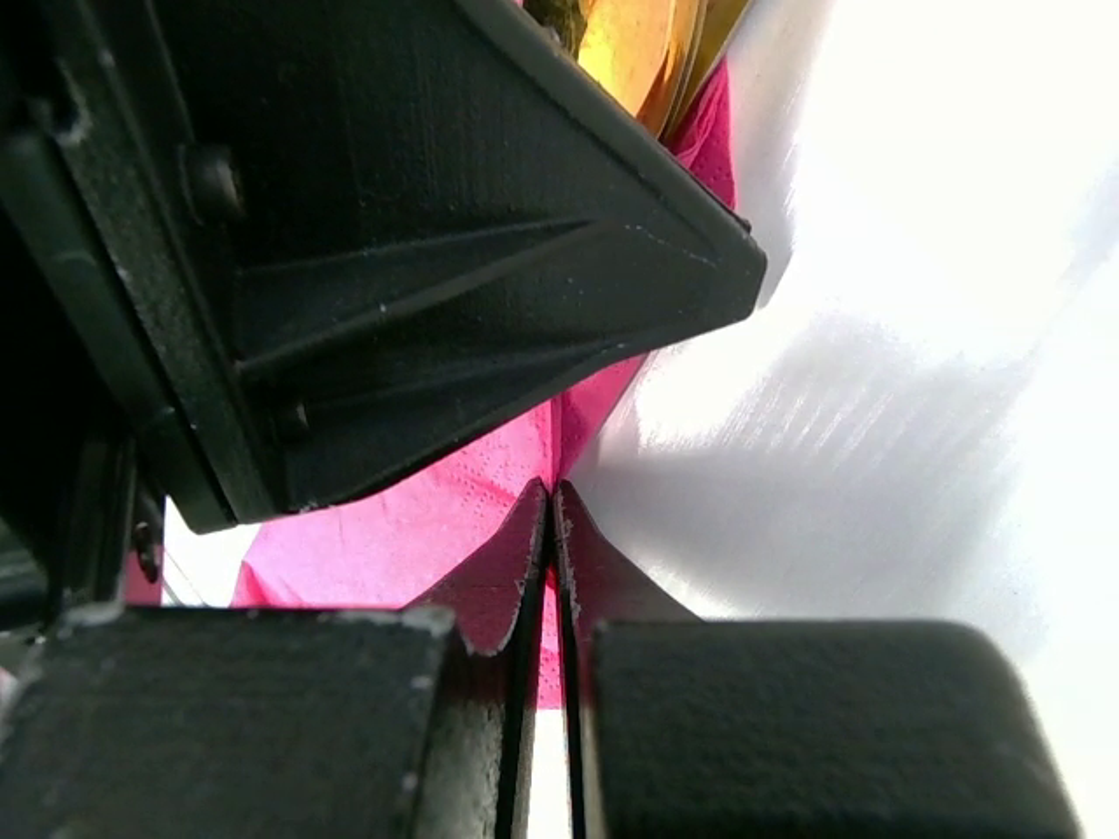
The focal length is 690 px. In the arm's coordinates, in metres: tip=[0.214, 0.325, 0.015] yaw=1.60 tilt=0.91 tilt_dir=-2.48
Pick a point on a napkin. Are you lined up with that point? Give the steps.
Napkin: at (403, 542)
Spot straight below the gripper: (563, 495)
Gap right in the picture ≈ -0.046 m
Gap up in the picture ≈ -0.020 m
Picture right, in the arm's axes = (cos(yaw), sin(yaw)) = (cos(1.60), sin(1.60)) = (-0.029, 1.000)
Picture up, in the arm's axes = (-sin(yaw), cos(yaw)) = (-1.000, -0.029)
Move = gap right × picture right + gap up × picture up = -0.046 × (-0.029, 1.000) + (-0.020) × (-1.000, -0.029) = (0.021, -0.045) m
New position = tip + move = (0.214, 0.325) + (0.021, -0.045) = (0.235, 0.280) m
Length of the move = √(0.021² + (-0.045)²) = 0.050 m
Lined up (within 0.02 m)? 0.050 ≥ 0.02, so no
